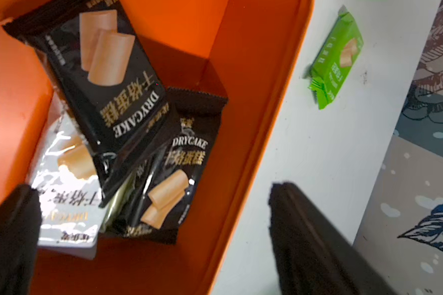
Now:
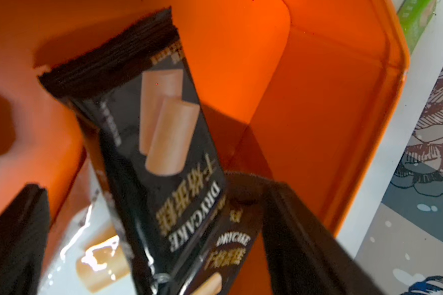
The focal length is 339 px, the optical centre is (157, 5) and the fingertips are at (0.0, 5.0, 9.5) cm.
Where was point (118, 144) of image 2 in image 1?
[63, 64]
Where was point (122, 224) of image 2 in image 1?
[76, 120]
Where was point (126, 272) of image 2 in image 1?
[89, 157]
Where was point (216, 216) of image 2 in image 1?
[161, 119]
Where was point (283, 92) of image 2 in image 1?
[230, 26]
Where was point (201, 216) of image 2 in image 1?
[142, 115]
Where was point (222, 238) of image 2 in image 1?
[177, 140]
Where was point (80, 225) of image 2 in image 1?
[56, 132]
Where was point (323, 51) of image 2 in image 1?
out of view
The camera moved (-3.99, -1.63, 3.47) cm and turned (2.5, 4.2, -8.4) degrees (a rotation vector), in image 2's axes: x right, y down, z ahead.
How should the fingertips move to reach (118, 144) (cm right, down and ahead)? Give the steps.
In image 1: (63, 64)
Lens distortion: small
With the camera's turn undone = (63, 64) rotated by (-2.5, -4.2, 8.4) degrees = (26, 64)
Disparity in x = 26 - 118 = -92 px
Pixels from centre = 26 - 157 = -131 px
Depth = (focal length · move right - pixels from centre · move ahead) / disparity = (339 · (-3.99) - (-131) · 3.47) / (-92) = (-1352.61 - (-454.57)) / (-92) = -898.04 / (-92) = 9.8 cm
Right of the camera ≈ -1.1 cm
Down from the camera ≈ 3.8 cm
Offset = (right, down, depth) - fingertips = (-1.1, 3.8, 9.8) - (0.0, 5.0, 9.5) = (-1.1, -1.2, 0.3) cm
Between the fingers? maybe
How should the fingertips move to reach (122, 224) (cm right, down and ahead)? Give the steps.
In image 1: (76, 120)
Lens distortion: small
With the camera's turn undone = (76, 120) rotated by (-2.5, -4.2, 8.4) degrees = (30, 124)
Disparity in y = 124 - 224 = -100 px
Pixels from centre = 124 - 5 = 119 px
Depth = (focal length · move down - pixels from centre · move ahead) / disparity = (339 · (-1.63) - 119 · 3.47) / (-100) = (-552.57 - 412.93) / (-100) = -965.5 / (-100) = 9.7 cm
Right of the camera ≈ -1.0 cm
Down from the camera ≈ 5.9 cm
Offset = (right, down, depth) - fingertips = (-1.0, 5.9, 9.7) - (0.0, 5.0, 9.5) = (-1.0, 0.9, 0.2) cm
Between the fingers? yes
